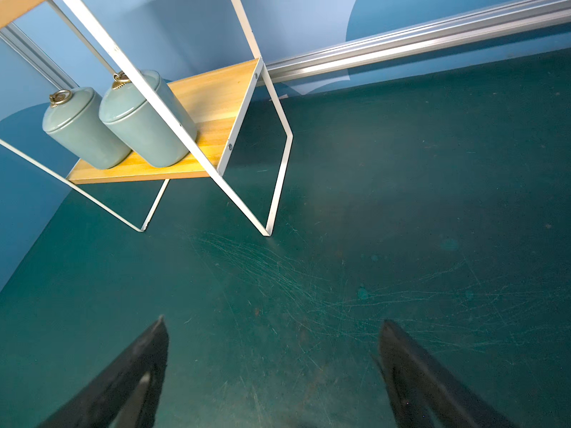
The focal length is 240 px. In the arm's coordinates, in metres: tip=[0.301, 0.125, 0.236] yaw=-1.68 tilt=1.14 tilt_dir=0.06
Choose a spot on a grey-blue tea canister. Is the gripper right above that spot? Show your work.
Grey-blue tea canister: pixel (72, 123)
Going straight down, the gripper lands at: (339, 377)
Error right in the picture ~ -0.254 m
Error up in the picture ~ 0.231 m
Picture right, in the arm's axes = (cos(yaw), sin(yaw)) = (cos(-1.68), sin(-1.68)) = (-0.109, -0.994)
Picture up, in the arm's axes = (-sin(yaw), cos(yaw)) = (0.994, -0.109)
Move = error right * picture right + error up * picture up = -0.254 * (-0.109, -0.994) + 0.231 * (0.994, -0.109) = (0.257, 0.227) m
Target = tip + move = (0.301, 0.125) + (0.257, 0.227) = (0.558, 0.352) m
Length of the move = sqrt(0.257**2 + 0.227**2) = 0.343 m
Lined up (within 0.02 m)? 0.343 >= 0.02, so no
